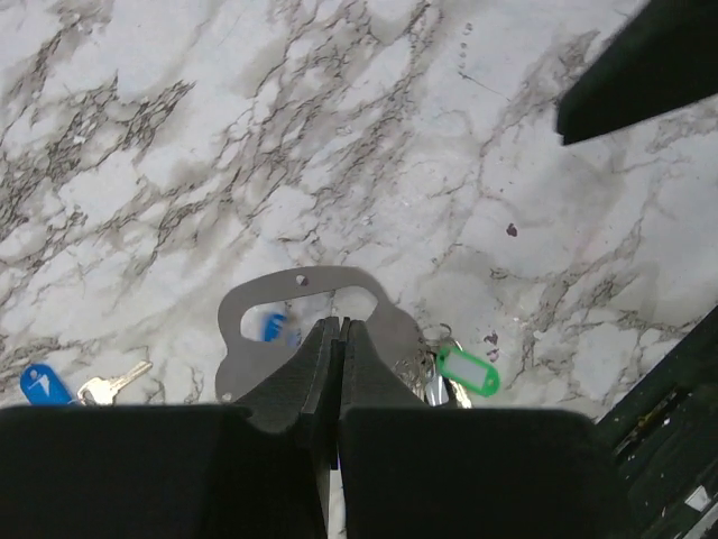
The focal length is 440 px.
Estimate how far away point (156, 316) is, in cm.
30.6
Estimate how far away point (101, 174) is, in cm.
31.4
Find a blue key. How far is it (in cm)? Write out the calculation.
Location: (40, 384)
Endpoints: (19, 384), (64, 384)
Size in pixels = 64 - 19 = 45 px
Real size: about 3.0 cm
Distance from the camera = focal length * real size / size in pixels = 440 * 3.0 / 45 = 29.3 cm
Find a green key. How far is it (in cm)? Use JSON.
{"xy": [468, 371], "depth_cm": 30.1}
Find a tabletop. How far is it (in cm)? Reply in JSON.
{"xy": [338, 135], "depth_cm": 32.0}
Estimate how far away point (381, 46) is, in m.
0.327
